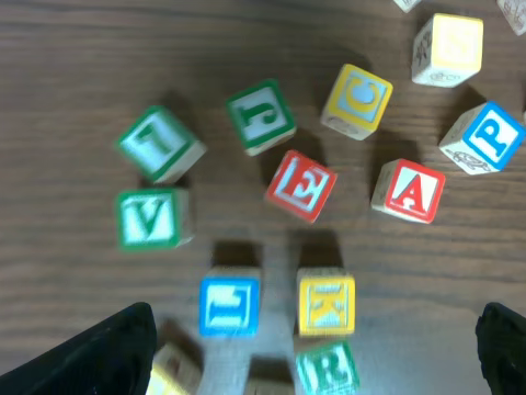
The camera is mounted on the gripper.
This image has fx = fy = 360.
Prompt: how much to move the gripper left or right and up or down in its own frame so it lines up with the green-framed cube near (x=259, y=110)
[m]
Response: Left: 0.028m / up: 0.031m.

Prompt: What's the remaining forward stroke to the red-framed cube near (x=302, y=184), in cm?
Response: ~10.4cm.

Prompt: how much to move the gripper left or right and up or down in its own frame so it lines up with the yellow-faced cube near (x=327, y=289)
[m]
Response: Right: 0.008m / down: 0.056m.

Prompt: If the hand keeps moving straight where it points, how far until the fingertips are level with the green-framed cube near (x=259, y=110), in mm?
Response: ~119mm.

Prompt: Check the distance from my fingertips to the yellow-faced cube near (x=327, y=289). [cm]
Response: ~9.8cm.

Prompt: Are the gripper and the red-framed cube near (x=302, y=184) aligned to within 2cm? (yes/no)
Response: Yes.

